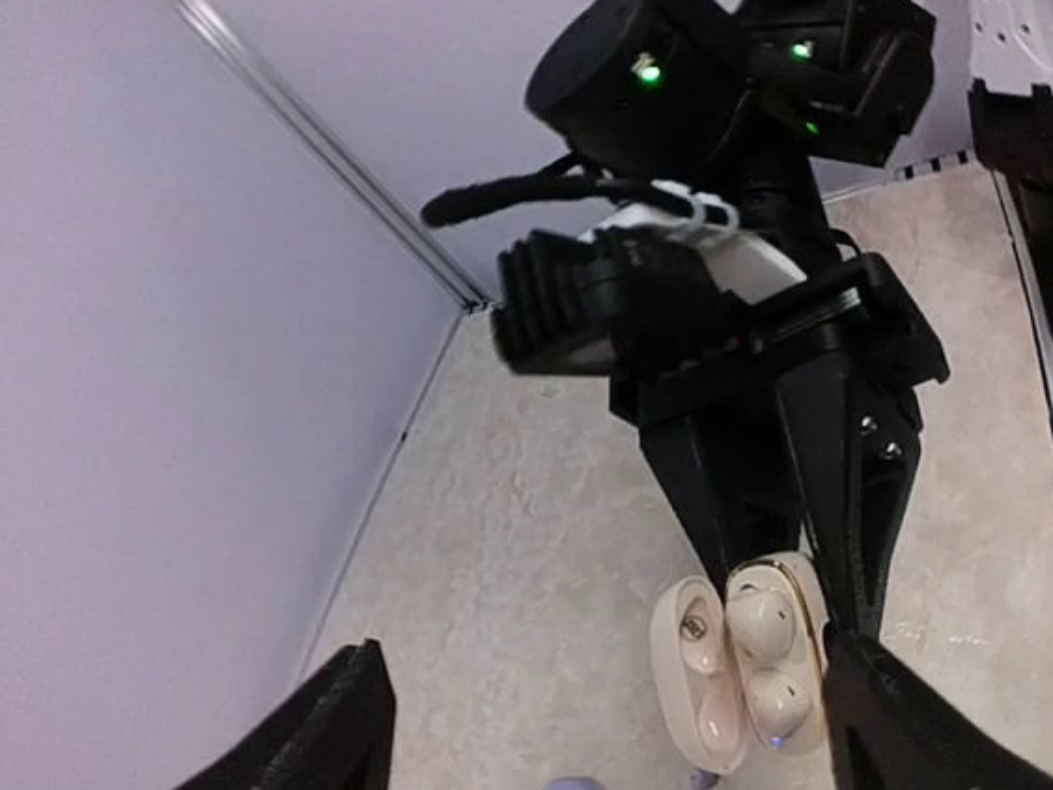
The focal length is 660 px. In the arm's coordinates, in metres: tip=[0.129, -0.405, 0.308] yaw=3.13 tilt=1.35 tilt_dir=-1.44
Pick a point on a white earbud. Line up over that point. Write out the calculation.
White earbud: at (760, 620)
Where the gripper would land: (783, 758)
Gap right in the picture ~ 0.009 m, after correcting for the viewing angle (in raw pixels, the point is left of the landing spot)
Gap up in the picture ~ 0.027 m
Picture right, in the arm's axes = (cos(yaw), sin(yaw)) = (cos(3.13), sin(3.13)) = (-1.000, 0.012)
Picture up, in the arm's axes = (-sin(yaw), cos(yaw)) = (-0.012, -1.000)
Move = gap right * picture right + gap up * picture up = 0.009 * (-1.000, 0.012) + 0.027 * (-0.012, -1.000) = (-0.009, -0.027) m
Target = tip + move = (0.129, -0.405) + (-0.009, -0.027) = (0.120, -0.432) m
Distance to move = sqrt((-0.009)**2 + (-0.027)**2) = 0.028 m
Already lined up (within 0.02 m)? 0.028 >= 0.02, so no
